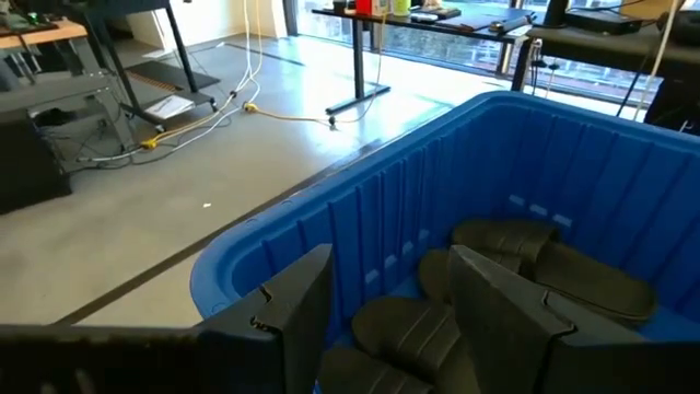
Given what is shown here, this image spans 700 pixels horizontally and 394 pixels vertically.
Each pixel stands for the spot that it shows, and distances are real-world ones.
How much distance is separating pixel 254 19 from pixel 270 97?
234.6cm

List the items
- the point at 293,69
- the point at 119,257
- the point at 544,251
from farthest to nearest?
the point at 293,69 → the point at 119,257 → the point at 544,251

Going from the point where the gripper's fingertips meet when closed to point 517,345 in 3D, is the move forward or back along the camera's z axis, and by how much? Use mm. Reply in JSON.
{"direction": "back", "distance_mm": 44}

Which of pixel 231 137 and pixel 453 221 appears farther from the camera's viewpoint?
pixel 231 137

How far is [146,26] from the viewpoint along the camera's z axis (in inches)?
177.61

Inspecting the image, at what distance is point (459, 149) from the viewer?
437 mm

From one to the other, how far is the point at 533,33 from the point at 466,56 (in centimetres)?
269.9

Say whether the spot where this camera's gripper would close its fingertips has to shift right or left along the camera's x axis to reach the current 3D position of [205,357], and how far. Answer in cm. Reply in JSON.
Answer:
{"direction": "left", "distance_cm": 2.5}

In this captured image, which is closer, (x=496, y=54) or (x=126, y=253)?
(x=126, y=253)

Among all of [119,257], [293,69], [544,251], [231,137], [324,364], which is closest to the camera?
[324,364]

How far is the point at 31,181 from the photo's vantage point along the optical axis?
2.046 metres

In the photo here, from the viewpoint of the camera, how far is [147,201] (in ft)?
6.856

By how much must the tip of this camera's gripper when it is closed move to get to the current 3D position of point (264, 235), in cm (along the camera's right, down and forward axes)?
(-7.7, 0.7, 15.6)

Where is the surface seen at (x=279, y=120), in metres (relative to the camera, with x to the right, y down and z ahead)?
(-0.617, -0.667, 2.957)

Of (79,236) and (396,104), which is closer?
(79,236)

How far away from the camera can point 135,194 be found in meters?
2.161

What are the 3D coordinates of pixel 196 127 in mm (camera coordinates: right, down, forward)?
(-1289, -601, 2892)

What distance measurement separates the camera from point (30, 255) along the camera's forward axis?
174.6cm

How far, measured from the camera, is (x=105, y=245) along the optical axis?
1785 mm

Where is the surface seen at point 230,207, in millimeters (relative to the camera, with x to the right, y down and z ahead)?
(-698, 38, 2004)

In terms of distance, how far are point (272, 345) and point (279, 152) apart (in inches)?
99.71

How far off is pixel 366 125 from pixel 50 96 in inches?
82.83

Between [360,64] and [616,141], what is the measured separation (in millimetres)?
2833

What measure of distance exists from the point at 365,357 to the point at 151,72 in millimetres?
4403

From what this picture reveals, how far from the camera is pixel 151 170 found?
239.2 centimetres

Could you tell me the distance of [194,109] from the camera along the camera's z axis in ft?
9.947

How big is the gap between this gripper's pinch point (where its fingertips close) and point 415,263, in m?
0.365
